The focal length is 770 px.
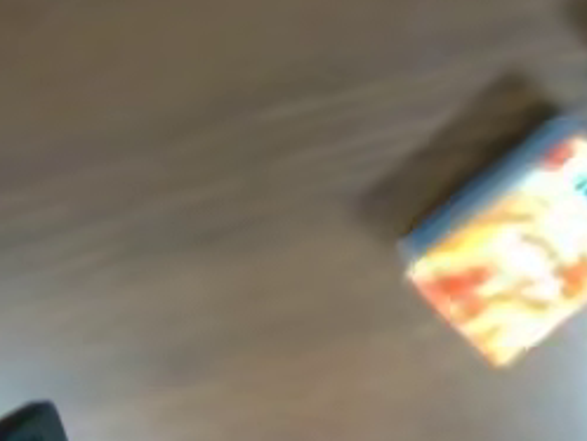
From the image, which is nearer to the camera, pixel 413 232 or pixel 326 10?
pixel 326 10

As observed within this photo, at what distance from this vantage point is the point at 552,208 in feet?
0.788

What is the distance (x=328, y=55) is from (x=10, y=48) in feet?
0.307

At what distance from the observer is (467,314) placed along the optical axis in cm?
25.6

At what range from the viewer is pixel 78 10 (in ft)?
0.788

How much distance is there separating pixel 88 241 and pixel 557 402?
188 millimetres

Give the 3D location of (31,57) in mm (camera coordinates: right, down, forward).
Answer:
(-76, -49, 246)

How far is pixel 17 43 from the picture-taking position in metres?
0.244

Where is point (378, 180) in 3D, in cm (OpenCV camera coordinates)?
(3.0, -1.4, 26.3)

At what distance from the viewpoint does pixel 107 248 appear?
27.2cm

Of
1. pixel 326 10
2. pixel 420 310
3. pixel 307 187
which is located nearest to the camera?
pixel 326 10

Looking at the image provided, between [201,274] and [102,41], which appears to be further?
[201,274]

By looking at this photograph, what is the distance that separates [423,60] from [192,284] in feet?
0.362

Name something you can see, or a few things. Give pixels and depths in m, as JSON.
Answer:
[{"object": "orange box", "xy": [536, 244], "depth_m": 0.246}]

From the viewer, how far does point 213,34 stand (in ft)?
0.797

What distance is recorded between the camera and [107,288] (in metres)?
0.278

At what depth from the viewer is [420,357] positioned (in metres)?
0.292
